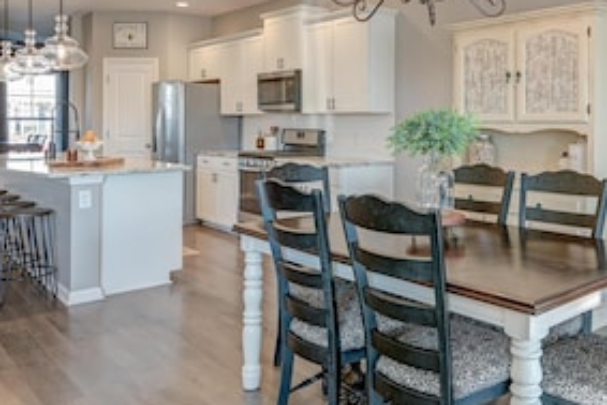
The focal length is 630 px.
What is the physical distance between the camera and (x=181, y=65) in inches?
337

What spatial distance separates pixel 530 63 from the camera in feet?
13.0

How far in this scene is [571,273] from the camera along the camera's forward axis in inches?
80.0

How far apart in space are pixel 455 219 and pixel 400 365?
2.75 ft

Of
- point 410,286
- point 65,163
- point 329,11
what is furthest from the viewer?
point 329,11

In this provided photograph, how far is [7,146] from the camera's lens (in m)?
11.2

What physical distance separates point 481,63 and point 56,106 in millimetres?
8587

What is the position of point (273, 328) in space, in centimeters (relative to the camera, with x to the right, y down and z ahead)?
(-15, 73, 392)

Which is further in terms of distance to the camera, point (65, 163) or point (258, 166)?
point (258, 166)

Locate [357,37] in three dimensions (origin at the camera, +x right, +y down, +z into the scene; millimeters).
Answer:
(495, -1516, 5571)

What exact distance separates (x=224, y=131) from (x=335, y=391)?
5.97 m

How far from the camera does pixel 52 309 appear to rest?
4.65 meters

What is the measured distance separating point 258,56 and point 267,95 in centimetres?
52

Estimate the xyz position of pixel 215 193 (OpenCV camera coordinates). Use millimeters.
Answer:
(-955, -137, 7442)

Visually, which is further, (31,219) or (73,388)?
(31,219)

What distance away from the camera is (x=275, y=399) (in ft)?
10.0

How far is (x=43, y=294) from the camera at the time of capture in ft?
16.5

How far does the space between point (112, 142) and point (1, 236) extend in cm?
295

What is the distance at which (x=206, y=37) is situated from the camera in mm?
8690

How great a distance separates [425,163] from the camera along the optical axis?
9.12ft

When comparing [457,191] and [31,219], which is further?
[31,219]

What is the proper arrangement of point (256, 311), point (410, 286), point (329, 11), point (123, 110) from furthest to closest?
1. point (123, 110)
2. point (329, 11)
3. point (256, 311)
4. point (410, 286)

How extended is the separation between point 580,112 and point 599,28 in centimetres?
53
